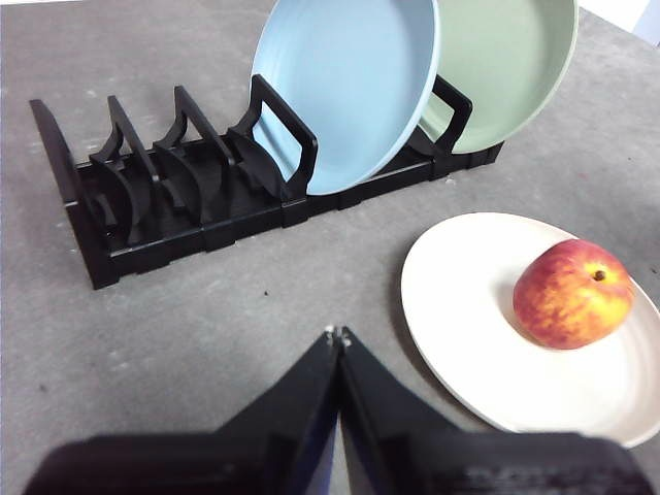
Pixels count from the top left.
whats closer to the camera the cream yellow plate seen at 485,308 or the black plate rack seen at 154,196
the black plate rack
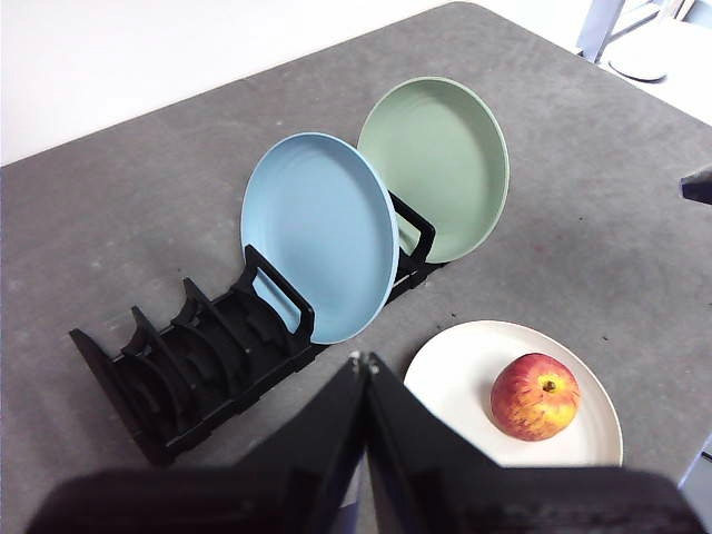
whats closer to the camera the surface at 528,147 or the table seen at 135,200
the table seen at 135,200
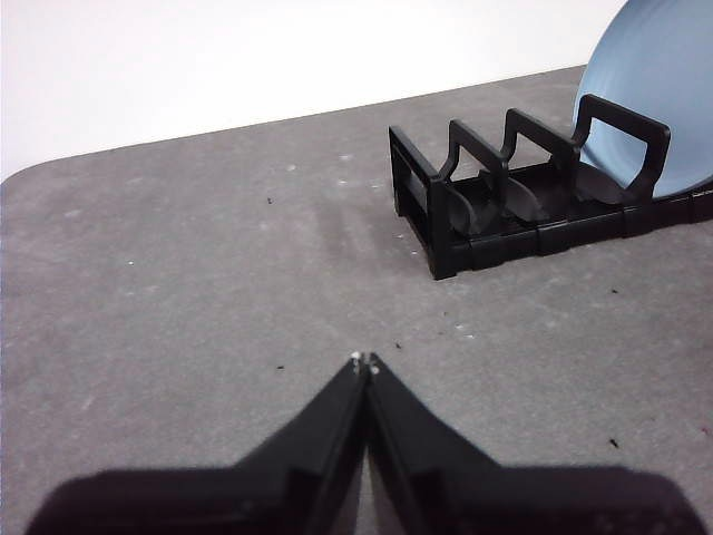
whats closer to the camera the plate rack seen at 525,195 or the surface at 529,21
the plate rack seen at 525,195
